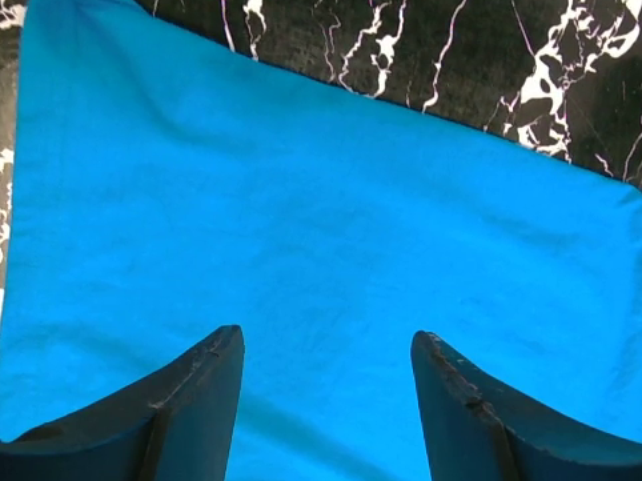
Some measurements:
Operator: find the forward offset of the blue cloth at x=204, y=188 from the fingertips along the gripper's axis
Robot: 113mm.
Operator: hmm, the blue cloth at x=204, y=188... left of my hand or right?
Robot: Left.
